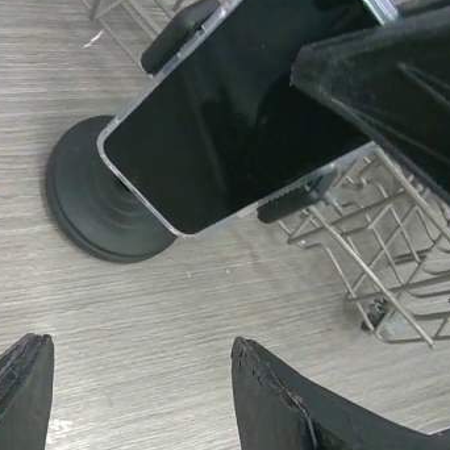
What's the distance from my viewpoint to the phone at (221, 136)? I need it in cm. Round it. Answer in a sentence. Answer: The camera is 22 centimetres from the phone.
Right or left: which way to slide the gripper toward the phone? Tell me briefly. Answer: The phone? right.
